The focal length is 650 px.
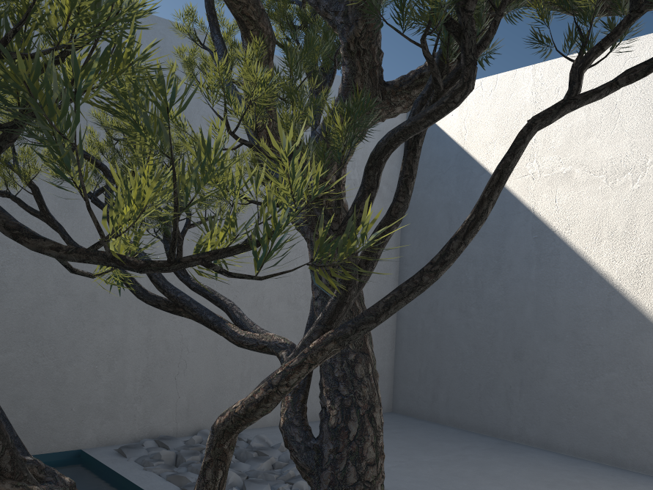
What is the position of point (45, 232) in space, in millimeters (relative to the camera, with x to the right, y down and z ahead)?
(-1645, -69, 3812)

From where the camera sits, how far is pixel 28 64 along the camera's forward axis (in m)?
0.29

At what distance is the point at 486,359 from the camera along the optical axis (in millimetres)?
4896

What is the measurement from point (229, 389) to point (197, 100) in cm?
201

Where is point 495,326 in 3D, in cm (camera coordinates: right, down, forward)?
(128, 62, 486)

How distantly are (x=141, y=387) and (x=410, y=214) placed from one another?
2706 millimetres

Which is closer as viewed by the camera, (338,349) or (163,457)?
(338,349)

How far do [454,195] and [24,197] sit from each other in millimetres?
3163

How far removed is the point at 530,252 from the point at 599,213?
564 millimetres

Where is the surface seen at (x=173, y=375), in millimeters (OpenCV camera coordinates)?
(-1026, 871, 4294)

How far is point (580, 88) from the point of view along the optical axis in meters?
0.84

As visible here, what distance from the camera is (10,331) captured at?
3.67 m

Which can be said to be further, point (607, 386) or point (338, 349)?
point (607, 386)

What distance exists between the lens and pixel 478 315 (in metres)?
4.99

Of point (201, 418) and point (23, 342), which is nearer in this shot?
point (23, 342)

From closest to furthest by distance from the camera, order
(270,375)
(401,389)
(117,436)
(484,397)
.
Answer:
1. (270,375)
2. (117,436)
3. (484,397)
4. (401,389)

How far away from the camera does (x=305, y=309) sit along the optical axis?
198 inches

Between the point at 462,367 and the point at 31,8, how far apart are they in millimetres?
5030

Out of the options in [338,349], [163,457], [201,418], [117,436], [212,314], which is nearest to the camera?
[338,349]

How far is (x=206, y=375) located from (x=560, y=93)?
316 centimetres

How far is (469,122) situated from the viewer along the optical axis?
206 inches

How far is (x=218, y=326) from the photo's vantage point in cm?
164

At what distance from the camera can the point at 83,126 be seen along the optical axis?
3.98 meters
